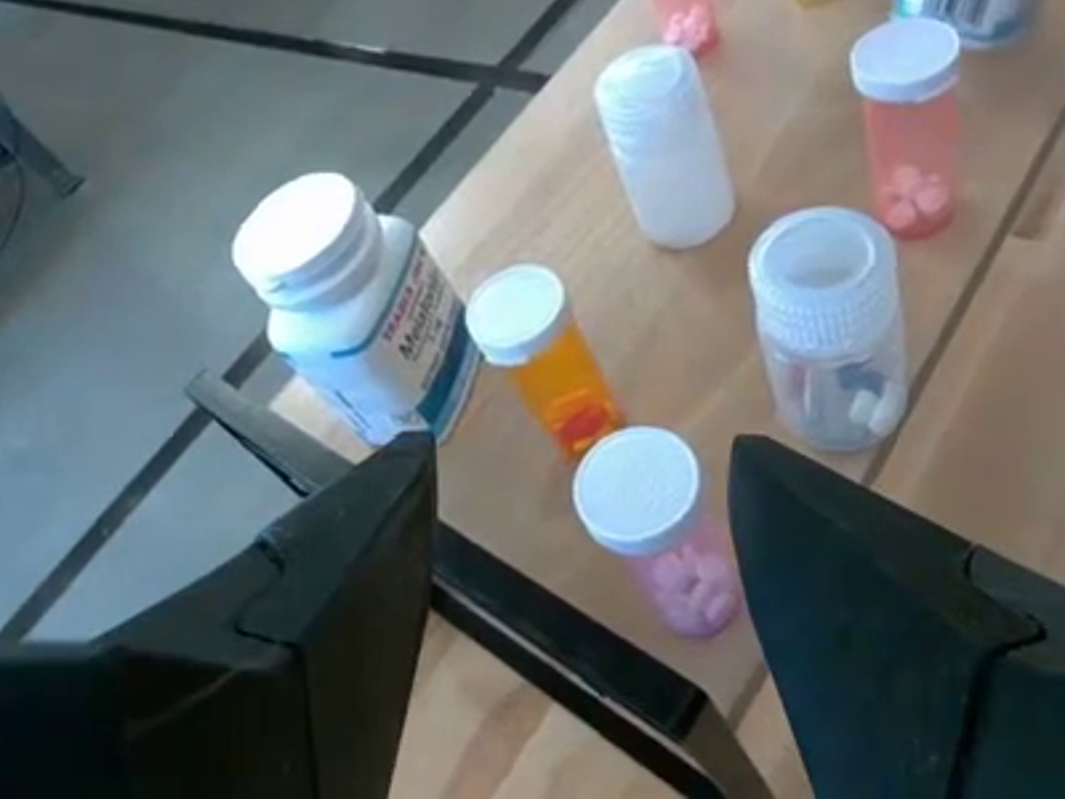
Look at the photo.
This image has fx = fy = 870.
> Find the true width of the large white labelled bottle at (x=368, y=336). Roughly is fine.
roughly 5cm
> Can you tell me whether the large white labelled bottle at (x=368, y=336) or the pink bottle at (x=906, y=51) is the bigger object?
the large white labelled bottle
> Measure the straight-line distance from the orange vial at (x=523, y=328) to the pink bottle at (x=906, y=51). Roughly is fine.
roughly 13cm
